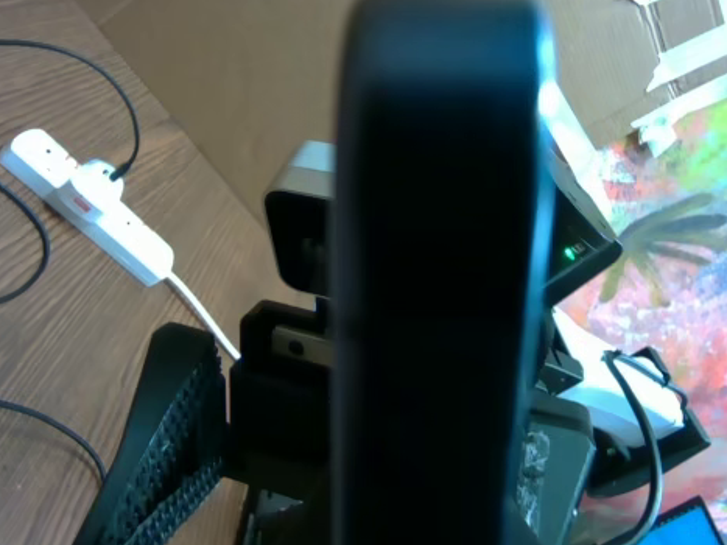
Which is farther away in this picture, the spot at [36, 497] or the spot at [710, 453]?
Answer:
spot at [710, 453]
What's the z-distance of the spot at [629, 461] from the camera? Report lengths in m. Digits only.
Answer:
0.414
what is distance between the spot at [643, 407] and the spot at [629, 461]
Report lengths in m. Digits only.
Answer:
0.085
How much depth separates the spot at [643, 407] from the spot at [698, 335]? Report lengths in m. Digits only.
Answer:
0.773
Taking depth into account, what's the distance between the spot at [36, 497] and the spot at [710, 453]? Report lengths in m. Digits only.
Answer:
1.600
i need the depth for the spot at [47, 321]
Report lengths in m. Digits only.
Answer:
0.485
please estimate depth for the spot at [679, 91]
Report lengths in m. Digits only.
Answer:
0.831
